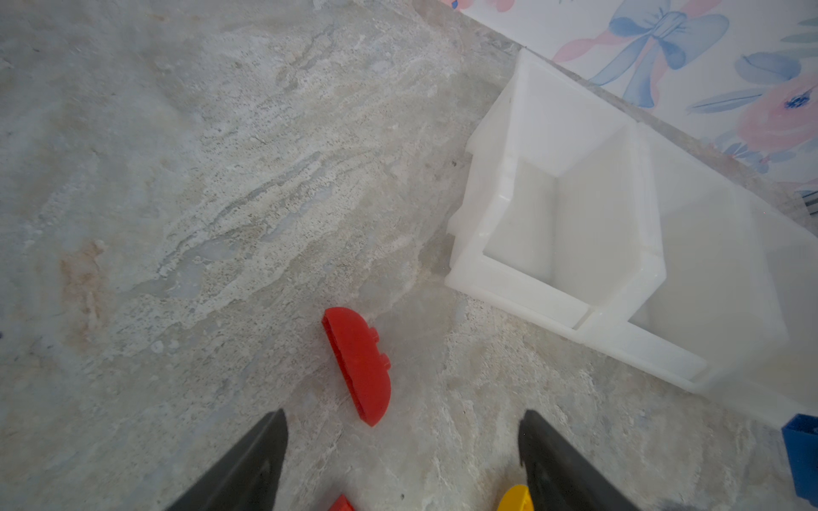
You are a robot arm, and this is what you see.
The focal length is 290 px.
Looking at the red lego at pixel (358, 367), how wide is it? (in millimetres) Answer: Around 26 millimetres, I'd say.
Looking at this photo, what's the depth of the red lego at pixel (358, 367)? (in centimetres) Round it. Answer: About 16 centimetres from the camera.
